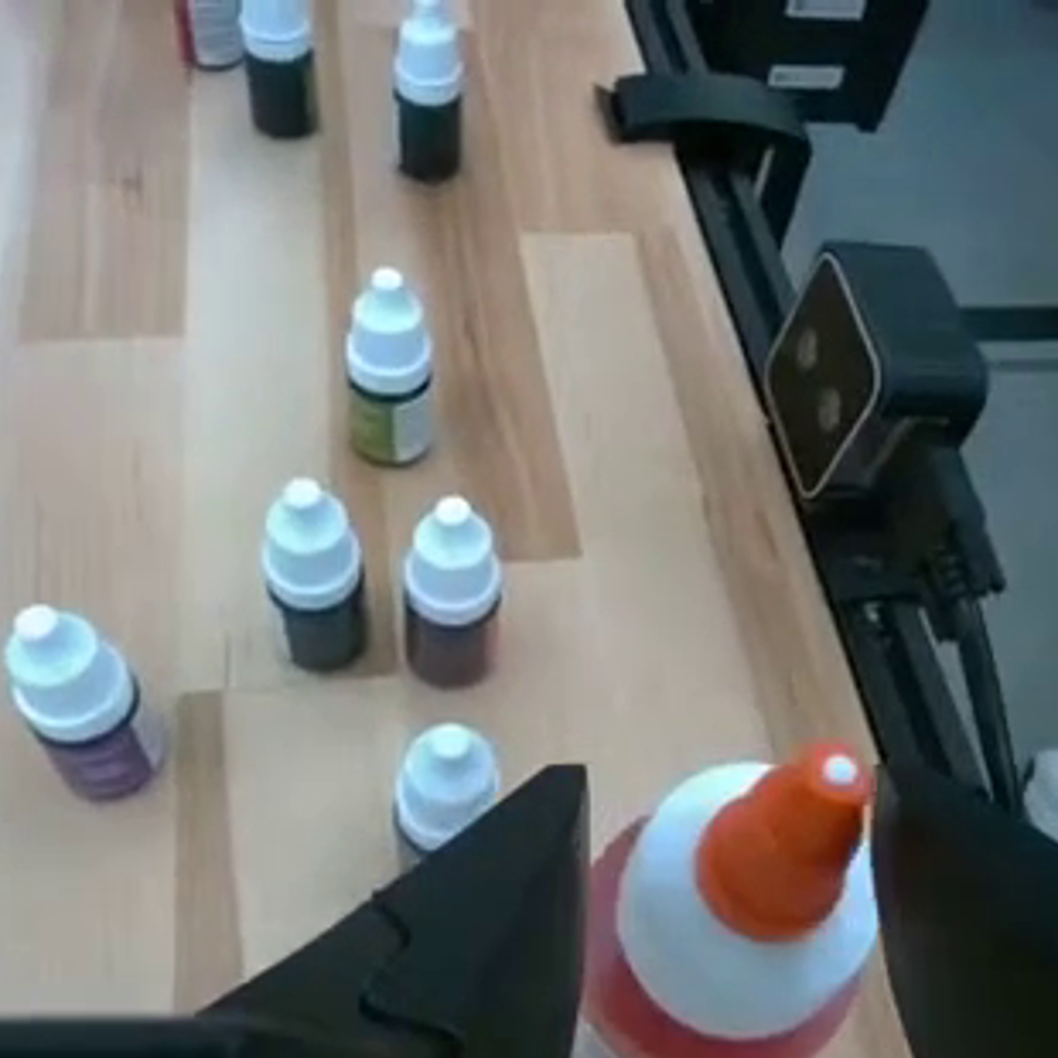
I want to know how far the bottle at pixel (x=73, y=684) is from the camera. Give it in mm.
Answer:
177
Find the distance between the orange-red cap and the camera. Give it in mm.
Answer:
102
What's the actual width across the bottle at pixel (x=73, y=684) (mm)?
Answer:
18
Looking at the picture, what's the actual width of the orange-red cap (mm)?
Answer:
13
